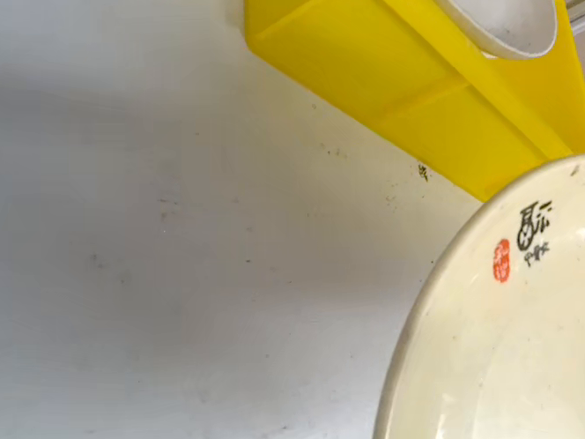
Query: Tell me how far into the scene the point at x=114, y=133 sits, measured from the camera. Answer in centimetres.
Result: ~26.7 cm.
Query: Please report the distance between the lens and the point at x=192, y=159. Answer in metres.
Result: ~0.292 m.
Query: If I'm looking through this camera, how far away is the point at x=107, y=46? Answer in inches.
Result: ~11.0 in.
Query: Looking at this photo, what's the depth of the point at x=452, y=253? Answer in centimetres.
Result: ~13.1 cm.
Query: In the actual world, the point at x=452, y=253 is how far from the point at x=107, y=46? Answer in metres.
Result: ~0.195 m.
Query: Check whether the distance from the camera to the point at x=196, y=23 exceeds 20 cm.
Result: Yes.
